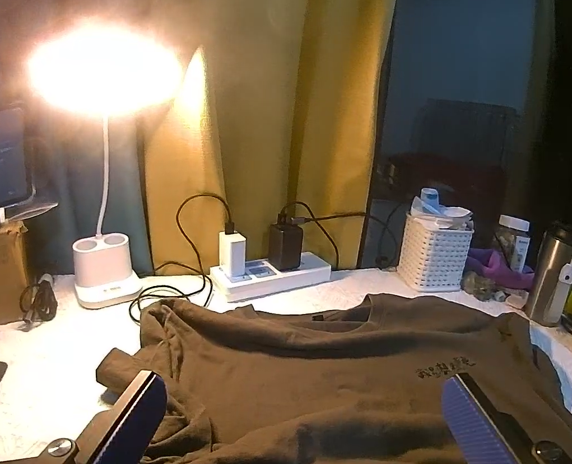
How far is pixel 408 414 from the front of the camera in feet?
0.882

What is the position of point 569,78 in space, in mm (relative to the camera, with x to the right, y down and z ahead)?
(644, -395, 546)

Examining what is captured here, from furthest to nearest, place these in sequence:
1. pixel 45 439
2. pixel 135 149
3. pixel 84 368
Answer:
pixel 135 149 > pixel 84 368 > pixel 45 439

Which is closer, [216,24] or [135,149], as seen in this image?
[216,24]

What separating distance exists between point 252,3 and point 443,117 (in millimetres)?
359

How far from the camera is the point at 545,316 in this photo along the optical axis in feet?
1.370

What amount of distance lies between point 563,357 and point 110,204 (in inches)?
27.34

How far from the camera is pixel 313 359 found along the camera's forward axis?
0.358m

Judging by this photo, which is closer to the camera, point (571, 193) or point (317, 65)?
point (317, 65)

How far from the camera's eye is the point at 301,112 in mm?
501

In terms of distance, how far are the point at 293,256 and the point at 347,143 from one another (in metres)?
0.185

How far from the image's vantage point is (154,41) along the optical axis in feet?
1.124

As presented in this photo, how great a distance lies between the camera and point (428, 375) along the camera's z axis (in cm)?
33.8

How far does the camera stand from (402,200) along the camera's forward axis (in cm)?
55.3

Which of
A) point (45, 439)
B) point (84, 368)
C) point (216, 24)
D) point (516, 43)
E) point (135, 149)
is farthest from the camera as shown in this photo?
point (516, 43)

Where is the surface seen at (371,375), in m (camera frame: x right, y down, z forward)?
(0.090, 0.150, 0.334)

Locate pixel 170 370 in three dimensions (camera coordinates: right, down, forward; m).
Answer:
(-0.117, 0.134, 0.311)

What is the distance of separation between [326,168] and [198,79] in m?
0.236

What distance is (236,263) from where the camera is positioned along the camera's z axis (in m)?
0.480

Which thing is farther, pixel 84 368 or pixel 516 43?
pixel 516 43

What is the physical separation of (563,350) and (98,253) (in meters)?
0.693

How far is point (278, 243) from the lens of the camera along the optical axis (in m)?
0.504

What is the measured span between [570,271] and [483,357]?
205 millimetres
